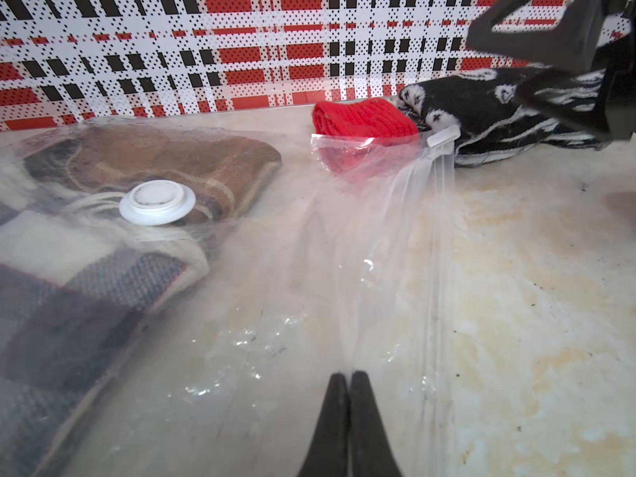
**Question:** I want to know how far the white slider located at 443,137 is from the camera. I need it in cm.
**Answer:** Maybe 32.8 cm.

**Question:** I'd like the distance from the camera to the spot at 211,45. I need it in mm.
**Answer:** About 472 mm from the camera.

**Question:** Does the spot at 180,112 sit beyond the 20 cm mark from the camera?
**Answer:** Yes

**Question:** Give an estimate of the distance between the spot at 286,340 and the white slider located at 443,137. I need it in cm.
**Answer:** Around 29.3 cm, point to point.

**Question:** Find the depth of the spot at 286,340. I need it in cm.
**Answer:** Close to 21.4 cm.

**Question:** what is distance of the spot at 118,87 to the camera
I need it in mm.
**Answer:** That's 492 mm.

